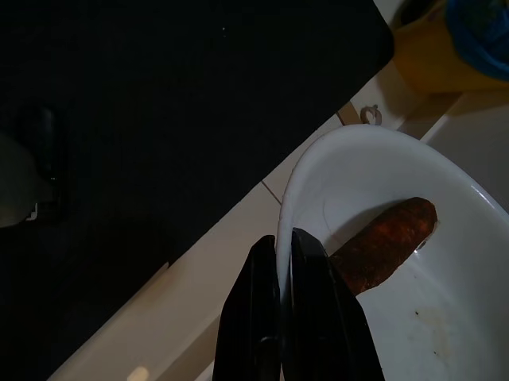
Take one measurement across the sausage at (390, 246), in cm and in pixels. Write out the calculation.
True span ~ 2.1 cm
Edges: (370, 222), (403, 261)
Span in the image = sqrt((403 - 370)**2 + (261 - 222)**2) = 51 px
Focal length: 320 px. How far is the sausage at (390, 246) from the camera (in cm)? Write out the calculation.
Distance = focal length * true span / span in the image = 320 * 2.1 / 51 = 13.2 cm
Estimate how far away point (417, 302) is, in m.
0.16
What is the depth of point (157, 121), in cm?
60.2
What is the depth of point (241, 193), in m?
0.68
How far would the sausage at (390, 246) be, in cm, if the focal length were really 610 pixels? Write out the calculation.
Distance = focal length * true span / span in the image = 610 * 2.1 / 51 = 25.1 cm
